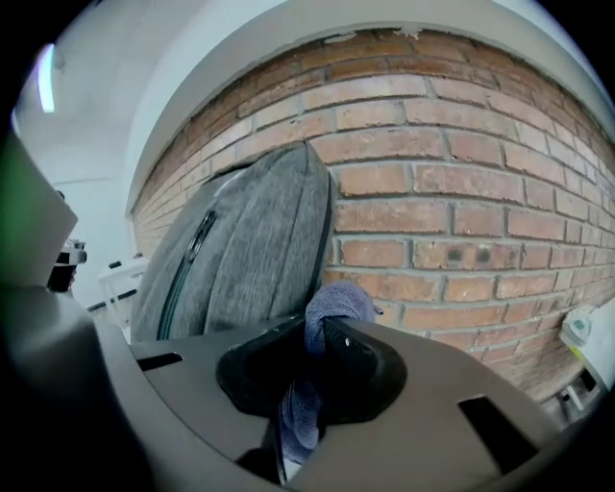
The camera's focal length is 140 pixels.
The spot at (288, 320) and the spot at (392, 181): which one is nearer to the camera? the spot at (288, 320)
how far apart the spot at (288, 320) and the spot at (257, 115)
No need to be exact. 403 millimeters
Guess how far the spot at (257, 115) is from the lens. No need to be exact. 258 millimeters
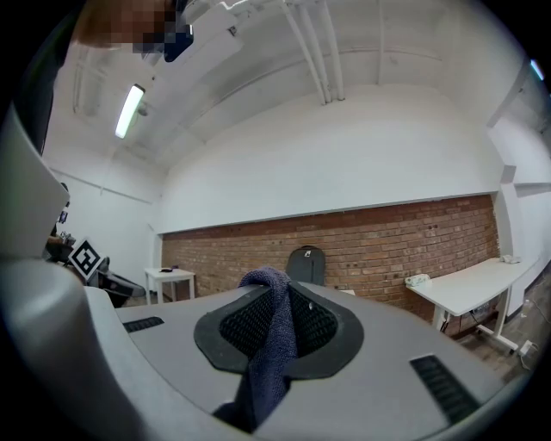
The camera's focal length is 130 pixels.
The spot at (172, 269) and the spot at (386, 301): which one is nearer to the camera? the spot at (386, 301)
how far apart the spot at (263, 179) and the spot at (172, 288)
No need to be exact. 2535 millimeters
Guess how far the spot at (172, 288) is from the lens. No need to be exact. 1829 millimeters
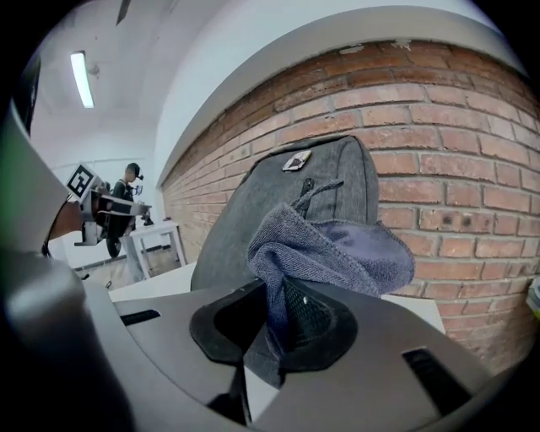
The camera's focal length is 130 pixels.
The spot at (294, 259) and the spot at (219, 241): which one is nearer to the camera? the spot at (294, 259)
how far apart the spot at (217, 296) and the spot at (229, 105)
No need to be exact. 713 millimeters
Guess how far the spot at (184, 204) is from the lens. No need to be exact. 1094 millimeters
